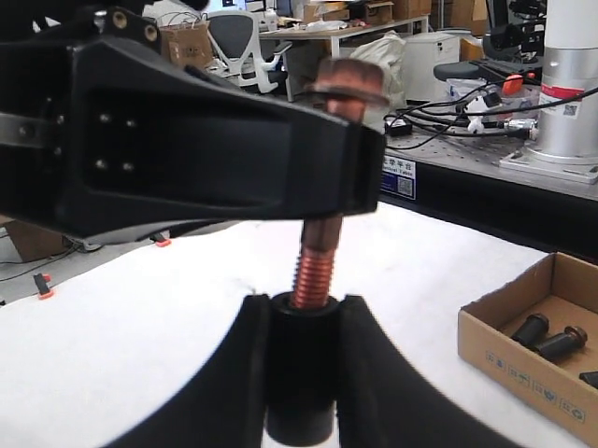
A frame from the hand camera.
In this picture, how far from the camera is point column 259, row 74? Its depth is about 3440 millimetres.
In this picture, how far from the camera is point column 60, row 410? Its depth is about 417 millimetres.
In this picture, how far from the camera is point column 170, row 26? Its depth is about 2295 millimetres.
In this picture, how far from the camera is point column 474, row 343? Its depth is about 392 millimetres.
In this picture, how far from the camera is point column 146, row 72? Its depth is about 106 millimetres.
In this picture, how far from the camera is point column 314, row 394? Its depth is about 107 millimetres.
